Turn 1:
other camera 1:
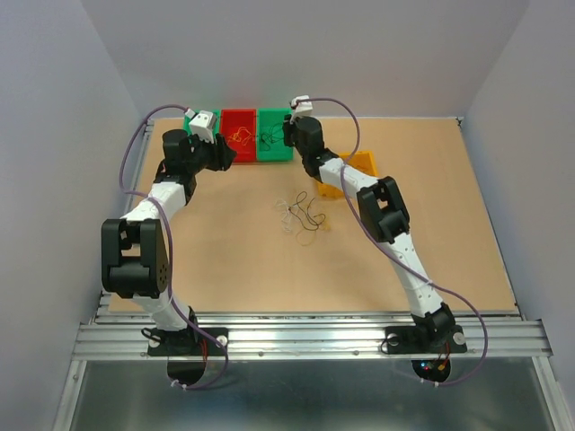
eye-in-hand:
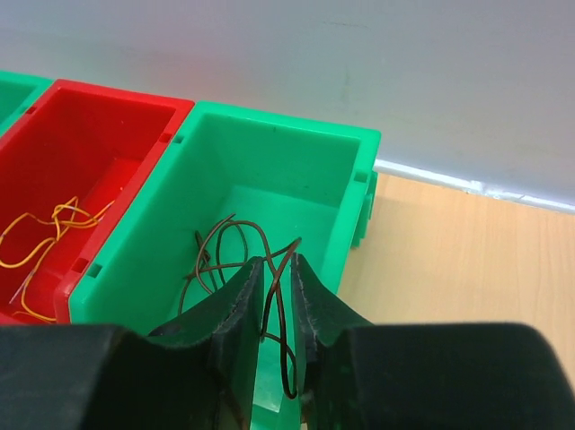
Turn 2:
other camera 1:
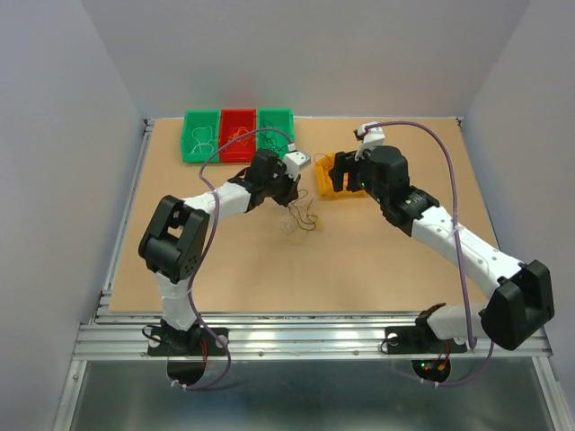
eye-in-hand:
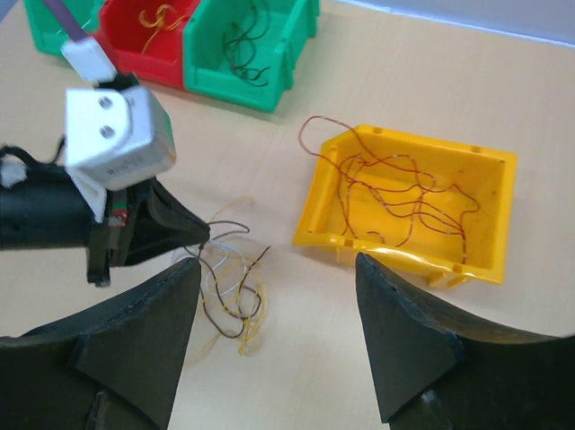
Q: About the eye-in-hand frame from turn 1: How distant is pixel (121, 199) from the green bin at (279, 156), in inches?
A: 3.9
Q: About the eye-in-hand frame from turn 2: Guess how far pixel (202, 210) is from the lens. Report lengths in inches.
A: 16.2
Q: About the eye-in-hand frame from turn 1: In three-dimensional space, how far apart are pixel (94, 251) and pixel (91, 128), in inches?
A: 5.7
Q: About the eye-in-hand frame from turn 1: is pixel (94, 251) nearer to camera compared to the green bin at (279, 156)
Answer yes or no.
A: yes
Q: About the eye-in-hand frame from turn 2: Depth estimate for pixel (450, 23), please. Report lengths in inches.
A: 18.1
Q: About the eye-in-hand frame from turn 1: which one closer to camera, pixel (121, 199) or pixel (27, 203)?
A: pixel (121, 199)
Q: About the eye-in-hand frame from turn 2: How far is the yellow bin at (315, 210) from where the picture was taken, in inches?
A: 13.8
